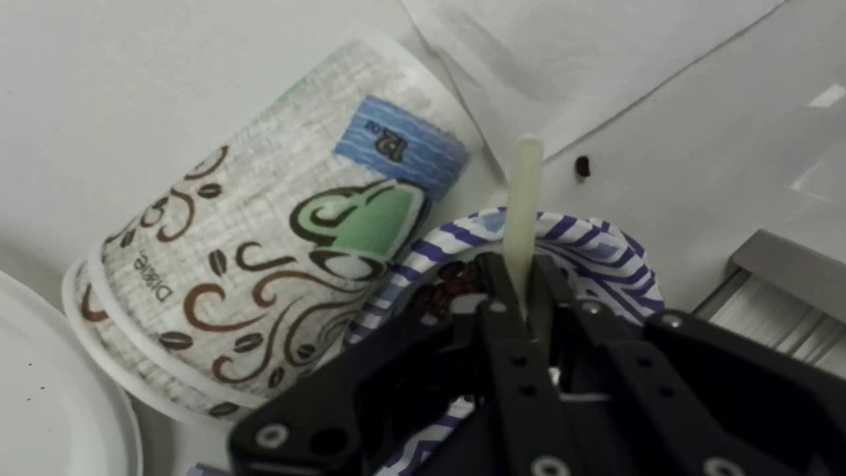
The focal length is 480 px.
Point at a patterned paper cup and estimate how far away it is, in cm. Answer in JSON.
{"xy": [285, 245], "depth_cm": 13.9}
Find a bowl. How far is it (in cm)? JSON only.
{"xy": [618, 267], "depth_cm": 20.6}
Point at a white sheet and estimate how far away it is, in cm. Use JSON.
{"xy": [575, 59], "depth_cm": 20.9}
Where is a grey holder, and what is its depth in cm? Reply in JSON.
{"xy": [796, 272], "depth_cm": 23.7}
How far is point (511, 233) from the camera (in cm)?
16.6
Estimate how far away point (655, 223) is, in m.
0.249
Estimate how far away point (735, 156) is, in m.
0.242
